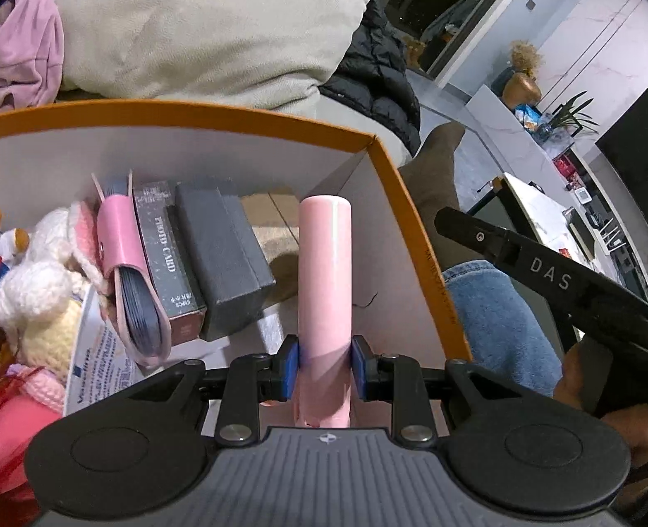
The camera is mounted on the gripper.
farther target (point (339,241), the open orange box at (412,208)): The open orange box at (412,208)
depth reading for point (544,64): 167.3 cm
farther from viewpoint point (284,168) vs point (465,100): Point (465,100)
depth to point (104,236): 12.2 cm
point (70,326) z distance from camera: 10.5 cm
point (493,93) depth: 202.5 cm
